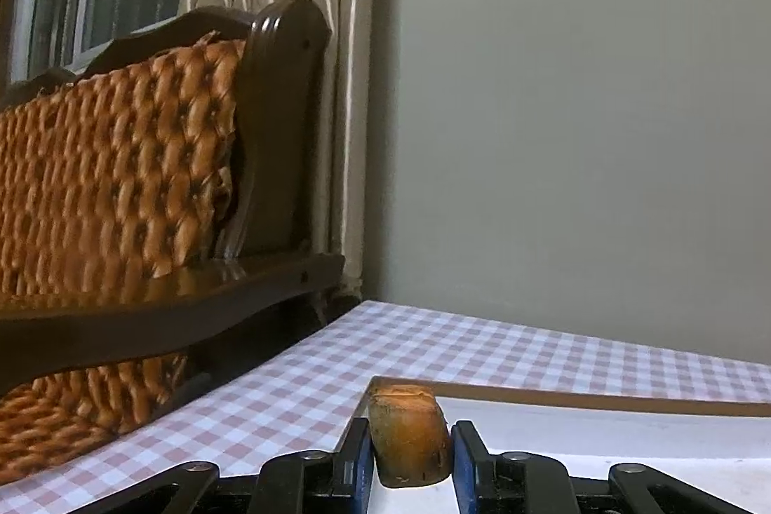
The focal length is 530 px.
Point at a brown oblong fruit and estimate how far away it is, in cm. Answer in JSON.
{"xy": [411, 440], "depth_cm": 13.6}
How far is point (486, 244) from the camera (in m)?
0.669
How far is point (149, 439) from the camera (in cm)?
32.3
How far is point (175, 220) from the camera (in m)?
0.569
